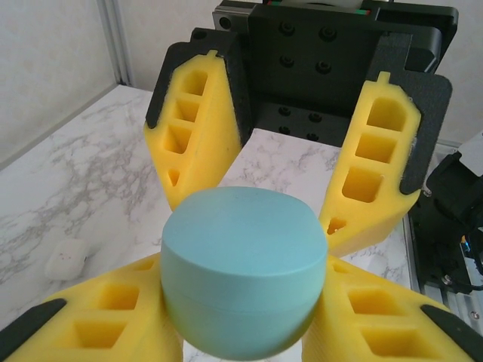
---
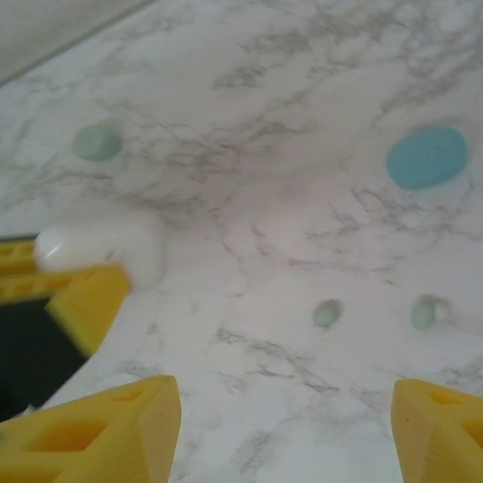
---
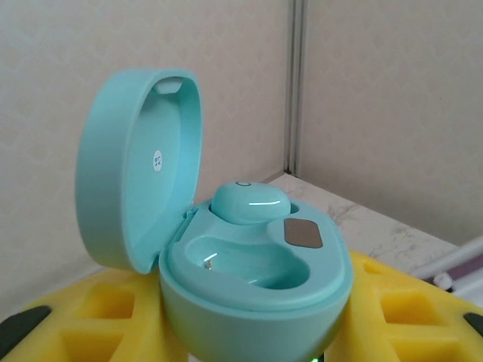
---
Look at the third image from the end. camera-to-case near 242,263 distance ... 2 inches
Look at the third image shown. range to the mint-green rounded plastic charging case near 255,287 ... 2 inches
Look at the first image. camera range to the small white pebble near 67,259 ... 15 inches
